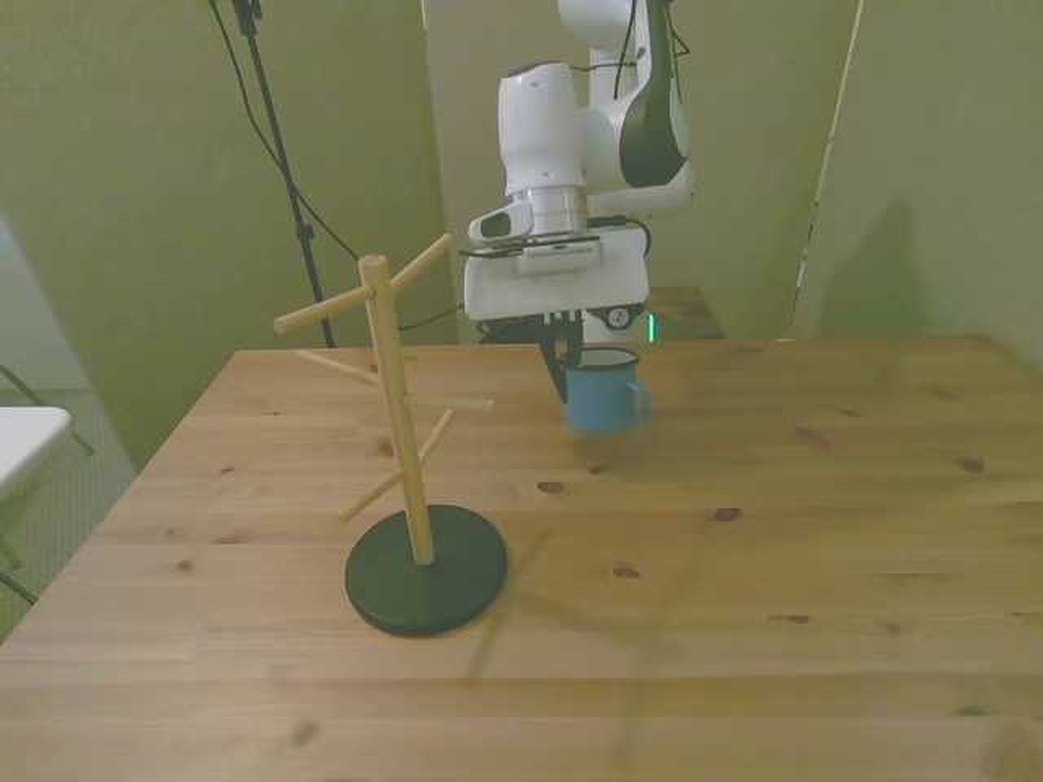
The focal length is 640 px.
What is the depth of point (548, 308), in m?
0.686
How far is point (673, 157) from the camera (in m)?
0.674
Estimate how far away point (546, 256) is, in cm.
67.7
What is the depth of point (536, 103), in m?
0.631
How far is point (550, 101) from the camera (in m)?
0.631
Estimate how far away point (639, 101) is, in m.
0.671
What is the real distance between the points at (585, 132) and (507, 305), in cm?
20.7
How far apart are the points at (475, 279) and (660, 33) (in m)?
0.345
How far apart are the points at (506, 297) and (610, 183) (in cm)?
17.7
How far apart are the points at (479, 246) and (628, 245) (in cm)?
15.7
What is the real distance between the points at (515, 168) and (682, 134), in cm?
18.0
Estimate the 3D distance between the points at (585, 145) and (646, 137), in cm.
6.9
